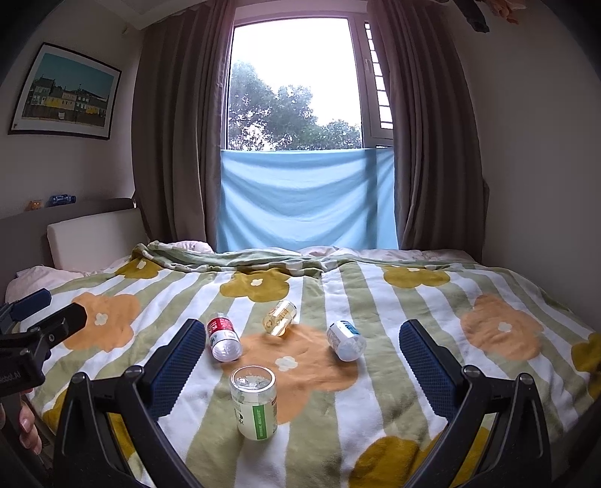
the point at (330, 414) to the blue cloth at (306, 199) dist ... 1.15 m
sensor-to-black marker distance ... not visible
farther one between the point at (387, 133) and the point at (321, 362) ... the point at (387, 133)
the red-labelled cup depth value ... 0.42 m
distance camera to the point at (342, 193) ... 1.30 m
